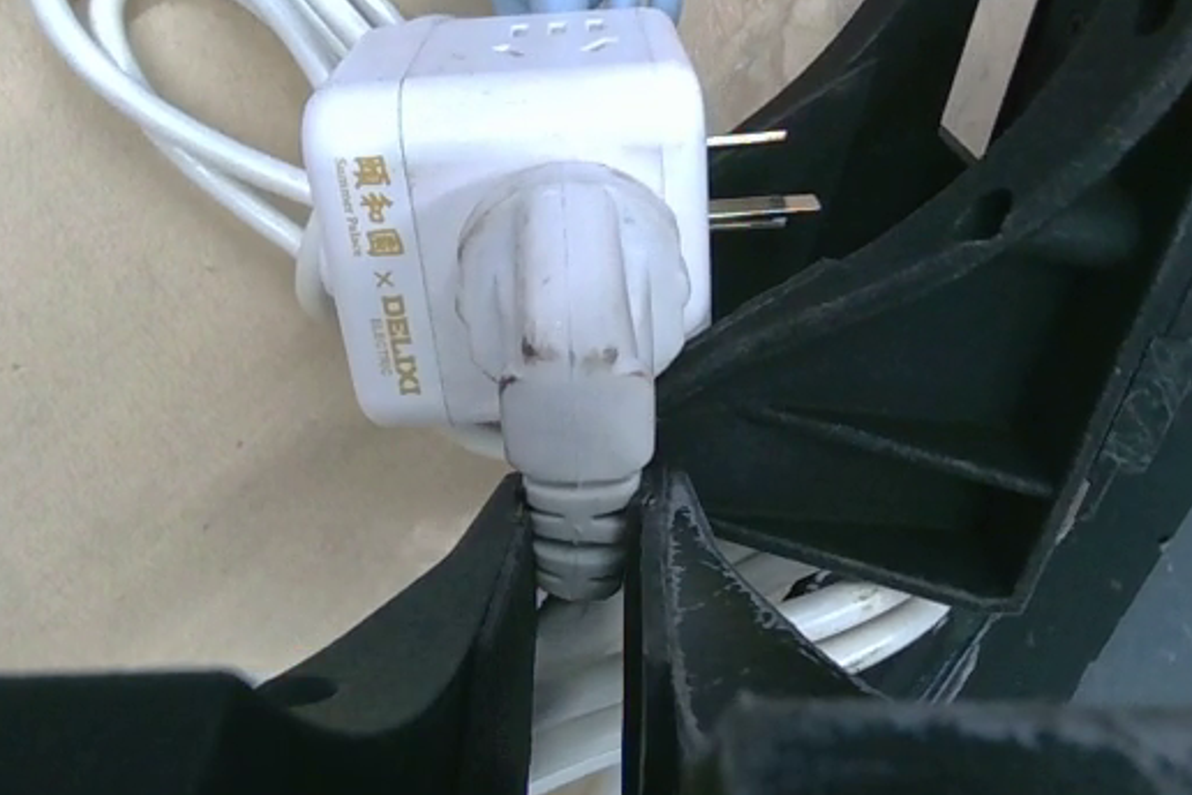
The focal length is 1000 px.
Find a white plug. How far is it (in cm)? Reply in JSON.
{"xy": [507, 139], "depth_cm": 13.6}
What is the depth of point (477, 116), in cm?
13.6
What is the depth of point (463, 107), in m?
0.136
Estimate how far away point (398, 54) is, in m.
0.146
